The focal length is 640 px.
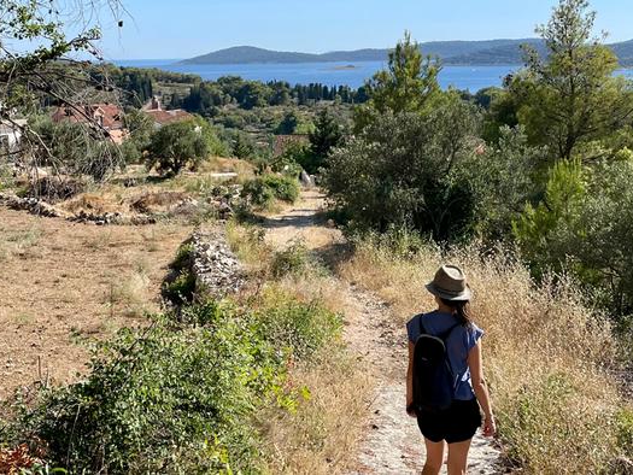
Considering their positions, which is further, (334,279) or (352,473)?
(334,279)

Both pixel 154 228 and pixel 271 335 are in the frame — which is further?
pixel 154 228

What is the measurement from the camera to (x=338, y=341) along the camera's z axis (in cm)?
780

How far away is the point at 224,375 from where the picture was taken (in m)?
4.39

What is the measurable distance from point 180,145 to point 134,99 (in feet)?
90.2

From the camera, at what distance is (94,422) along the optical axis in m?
3.98

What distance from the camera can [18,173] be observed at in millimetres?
5301

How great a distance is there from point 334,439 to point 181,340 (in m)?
1.64

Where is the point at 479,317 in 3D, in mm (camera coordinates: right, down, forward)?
(2175, 1072, 8604)

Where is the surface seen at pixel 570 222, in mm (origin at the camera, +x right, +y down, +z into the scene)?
(4593, -272, 11631)

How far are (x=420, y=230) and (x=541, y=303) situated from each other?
26.9ft

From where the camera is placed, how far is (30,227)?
19382 mm

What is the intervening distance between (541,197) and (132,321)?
11645 millimetres

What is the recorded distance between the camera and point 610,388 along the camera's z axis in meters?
5.99

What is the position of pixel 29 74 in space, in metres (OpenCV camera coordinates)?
(-2.13, -1.21, 4.76)

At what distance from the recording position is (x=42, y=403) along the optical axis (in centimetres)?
419

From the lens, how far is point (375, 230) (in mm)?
15429

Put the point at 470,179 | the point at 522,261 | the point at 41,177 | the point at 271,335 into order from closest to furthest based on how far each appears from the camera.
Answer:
the point at 41,177
the point at 271,335
the point at 522,261
the point at 470,179

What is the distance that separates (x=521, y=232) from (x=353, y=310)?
5.05 metres

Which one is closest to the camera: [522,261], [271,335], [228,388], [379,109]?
[228,388]

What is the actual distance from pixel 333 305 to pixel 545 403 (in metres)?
5.06

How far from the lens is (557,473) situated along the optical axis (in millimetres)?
4649

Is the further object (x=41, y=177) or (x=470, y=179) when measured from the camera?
(x=470, y=179)
